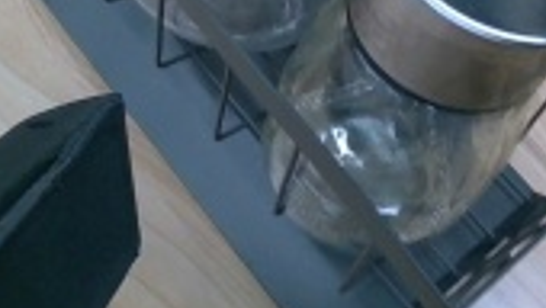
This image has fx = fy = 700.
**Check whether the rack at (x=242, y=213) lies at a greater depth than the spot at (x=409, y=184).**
yep

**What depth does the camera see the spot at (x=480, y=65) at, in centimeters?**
13.1 centimeters

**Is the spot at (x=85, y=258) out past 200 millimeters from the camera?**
nope

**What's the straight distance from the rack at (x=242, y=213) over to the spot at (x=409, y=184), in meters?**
0.099 meters

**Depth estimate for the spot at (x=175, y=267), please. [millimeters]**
254 millimeters

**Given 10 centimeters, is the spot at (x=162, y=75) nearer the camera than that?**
nope

